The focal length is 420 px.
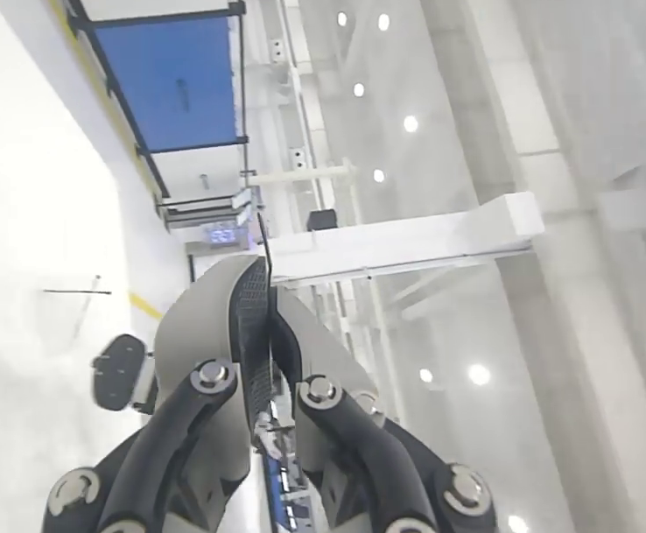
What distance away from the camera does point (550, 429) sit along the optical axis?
357.5cm

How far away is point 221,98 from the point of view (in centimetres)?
283.5

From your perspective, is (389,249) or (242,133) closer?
(242,133)

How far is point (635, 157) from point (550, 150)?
2.029 feet

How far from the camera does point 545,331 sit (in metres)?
3.67

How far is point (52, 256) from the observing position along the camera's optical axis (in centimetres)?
44.8

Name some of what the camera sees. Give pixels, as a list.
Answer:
- zip tie [264,245]

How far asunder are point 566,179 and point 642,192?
0.52 meters

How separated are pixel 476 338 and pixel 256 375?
14.662 ft

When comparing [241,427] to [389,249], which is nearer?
[241,427]

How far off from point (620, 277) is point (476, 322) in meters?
1.25

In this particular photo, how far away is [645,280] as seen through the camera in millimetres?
3164

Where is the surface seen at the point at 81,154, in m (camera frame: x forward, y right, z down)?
(0.592, -0.386, -0.179)

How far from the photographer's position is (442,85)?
14.518 ft

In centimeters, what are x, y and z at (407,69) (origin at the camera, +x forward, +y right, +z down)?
(473.3, 91.8, -220.4)

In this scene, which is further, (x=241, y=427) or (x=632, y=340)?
(x=632, y=340)

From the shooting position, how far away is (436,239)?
11.555ft

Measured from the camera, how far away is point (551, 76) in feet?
11.55
